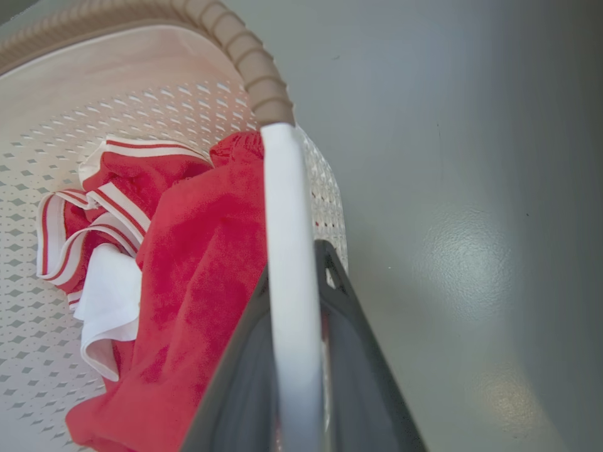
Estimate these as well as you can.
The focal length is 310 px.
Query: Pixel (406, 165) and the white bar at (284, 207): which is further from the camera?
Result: pixel (406, 165)
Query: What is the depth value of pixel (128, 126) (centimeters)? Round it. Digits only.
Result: 20
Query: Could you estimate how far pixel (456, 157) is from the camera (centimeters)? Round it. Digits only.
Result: 21
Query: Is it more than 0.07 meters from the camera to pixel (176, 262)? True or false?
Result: true
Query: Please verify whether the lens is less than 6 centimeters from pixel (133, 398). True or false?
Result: false
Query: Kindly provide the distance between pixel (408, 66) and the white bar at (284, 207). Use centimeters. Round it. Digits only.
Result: 20
